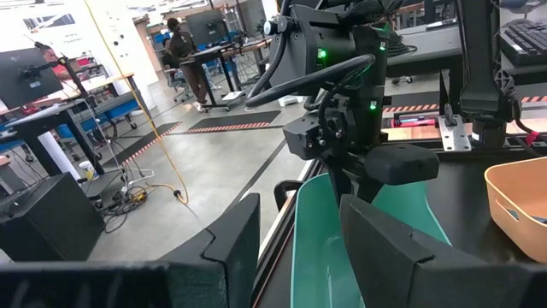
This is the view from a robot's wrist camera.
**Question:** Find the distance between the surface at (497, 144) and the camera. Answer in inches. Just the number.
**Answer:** 21.8

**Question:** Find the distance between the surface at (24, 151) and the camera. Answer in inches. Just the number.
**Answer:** 106.4

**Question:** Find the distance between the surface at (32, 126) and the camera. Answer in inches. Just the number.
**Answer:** 97.0

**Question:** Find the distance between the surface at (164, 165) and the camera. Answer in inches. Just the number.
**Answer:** 126.2

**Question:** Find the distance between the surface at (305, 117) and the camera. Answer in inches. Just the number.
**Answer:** 11.7

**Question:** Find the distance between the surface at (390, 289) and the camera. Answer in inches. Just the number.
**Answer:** 2.7

